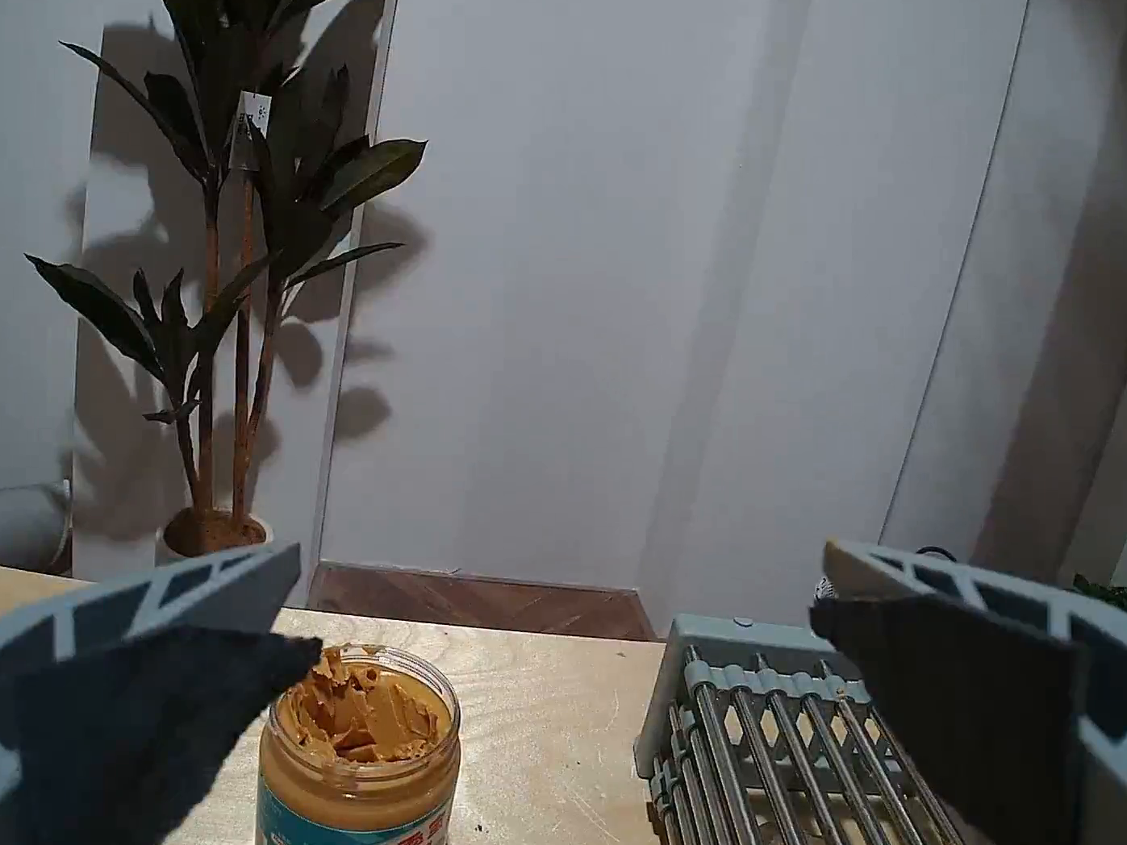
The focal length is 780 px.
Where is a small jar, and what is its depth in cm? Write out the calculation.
Pixel: (353, 835)
Opposite edges: (259, 775), (451, 802)
Size in the image = √((451 - 259)² + (802 - 775)²) = 194 px
Real size ≈ 6.9 cm
Depth = focal length × real size / size in the image = 780 × 6.9 / 194 = 27.7 cm
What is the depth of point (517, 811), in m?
0.346
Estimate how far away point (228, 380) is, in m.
1.460
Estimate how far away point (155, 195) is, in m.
1.393
